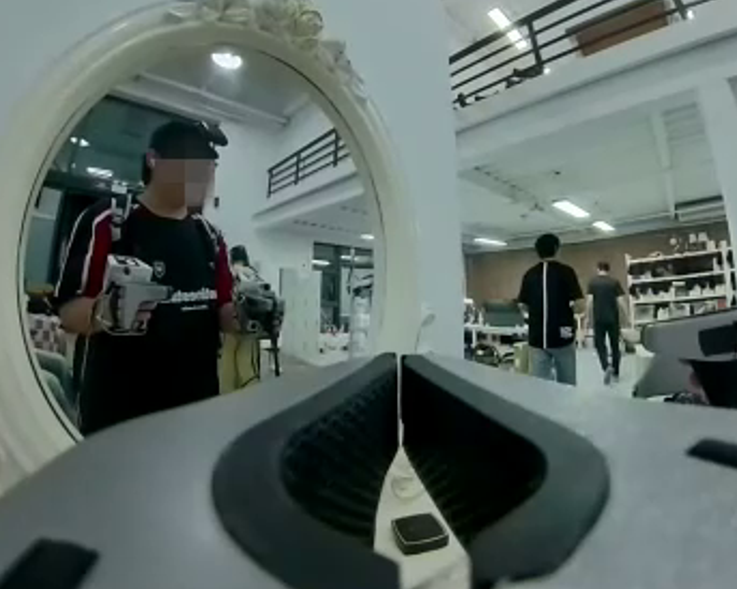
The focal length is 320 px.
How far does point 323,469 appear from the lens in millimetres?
82

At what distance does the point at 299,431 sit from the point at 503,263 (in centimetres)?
565.2

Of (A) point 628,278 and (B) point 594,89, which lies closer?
(B) point 594,89

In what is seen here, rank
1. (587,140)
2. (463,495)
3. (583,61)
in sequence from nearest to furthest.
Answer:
1. (463,495)
2. (583,61)
3. (587,140)

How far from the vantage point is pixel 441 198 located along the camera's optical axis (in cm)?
62.2

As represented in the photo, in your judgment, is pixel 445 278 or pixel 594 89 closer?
pixel 445 278

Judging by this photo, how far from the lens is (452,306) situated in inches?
25.25

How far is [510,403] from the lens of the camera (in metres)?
0.08

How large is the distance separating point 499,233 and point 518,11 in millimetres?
3458

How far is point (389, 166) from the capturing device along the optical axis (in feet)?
1.56

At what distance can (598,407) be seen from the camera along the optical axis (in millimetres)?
72

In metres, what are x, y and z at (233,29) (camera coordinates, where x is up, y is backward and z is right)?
(0.312, -0.295, -0.177)

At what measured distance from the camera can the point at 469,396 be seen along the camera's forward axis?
0.287 ft

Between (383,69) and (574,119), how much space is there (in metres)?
2.22

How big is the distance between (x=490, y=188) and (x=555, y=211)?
150.9 centimetres

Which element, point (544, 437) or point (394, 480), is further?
point (394, 480)

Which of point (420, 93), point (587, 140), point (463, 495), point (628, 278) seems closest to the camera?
point (463, 495)

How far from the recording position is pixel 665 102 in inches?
56.65

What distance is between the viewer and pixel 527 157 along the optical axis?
284.4 cm

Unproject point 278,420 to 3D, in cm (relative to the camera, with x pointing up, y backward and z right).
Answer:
(-3.1, -8.0, -2.2)

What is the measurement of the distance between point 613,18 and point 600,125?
1.05m

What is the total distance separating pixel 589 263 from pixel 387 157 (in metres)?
6.24

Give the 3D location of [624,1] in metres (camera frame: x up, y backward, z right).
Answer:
(2.342, -1.525, 2.227)
